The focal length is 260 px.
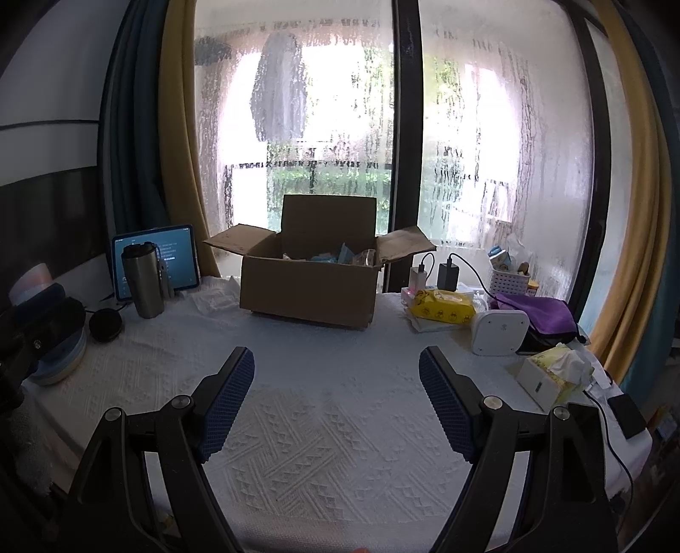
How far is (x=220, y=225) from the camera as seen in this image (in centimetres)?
79.3

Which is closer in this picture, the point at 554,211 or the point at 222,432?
the point at 222,432

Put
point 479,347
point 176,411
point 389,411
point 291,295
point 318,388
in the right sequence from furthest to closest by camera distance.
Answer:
point 291,295, point 479,347, point 318,388, point 389,411, point 176,411

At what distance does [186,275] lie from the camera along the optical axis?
0.605m

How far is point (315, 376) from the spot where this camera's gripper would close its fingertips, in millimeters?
285

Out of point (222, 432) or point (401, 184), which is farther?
point (401, 184)

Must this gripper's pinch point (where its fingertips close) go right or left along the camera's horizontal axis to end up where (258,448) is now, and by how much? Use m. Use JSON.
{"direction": "left", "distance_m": 0.096}

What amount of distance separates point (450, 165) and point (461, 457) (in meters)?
0.692

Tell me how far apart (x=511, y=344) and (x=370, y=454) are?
0.322m

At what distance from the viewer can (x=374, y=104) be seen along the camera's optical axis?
621mm

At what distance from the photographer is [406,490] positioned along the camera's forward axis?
20.7 cm

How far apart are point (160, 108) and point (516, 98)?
103.0cm

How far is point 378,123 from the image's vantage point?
645mm

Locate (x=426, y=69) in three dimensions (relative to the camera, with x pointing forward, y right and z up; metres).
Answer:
(0.528, 0.253, 0.587)

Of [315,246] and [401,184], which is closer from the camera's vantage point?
[401,184]

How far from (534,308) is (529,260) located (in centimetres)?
13.2

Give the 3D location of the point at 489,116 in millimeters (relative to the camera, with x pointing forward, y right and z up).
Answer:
(565, 450, 476)

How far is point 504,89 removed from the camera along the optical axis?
0.518m

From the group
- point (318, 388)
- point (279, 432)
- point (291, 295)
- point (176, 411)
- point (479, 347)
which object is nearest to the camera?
point (176, 411)

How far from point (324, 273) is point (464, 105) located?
625mm

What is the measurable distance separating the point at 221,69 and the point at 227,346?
0.821 m

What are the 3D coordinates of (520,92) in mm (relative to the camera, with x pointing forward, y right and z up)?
(512, 583, 586)

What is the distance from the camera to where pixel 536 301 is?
1.523 feet

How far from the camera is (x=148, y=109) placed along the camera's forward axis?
0.438 m

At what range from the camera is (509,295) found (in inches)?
19.12

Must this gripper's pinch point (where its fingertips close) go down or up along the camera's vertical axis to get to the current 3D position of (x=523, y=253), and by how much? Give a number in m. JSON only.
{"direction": "up", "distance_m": 0.097}

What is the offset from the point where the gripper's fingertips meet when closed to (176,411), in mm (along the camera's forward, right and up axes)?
(-63, -54, -8)
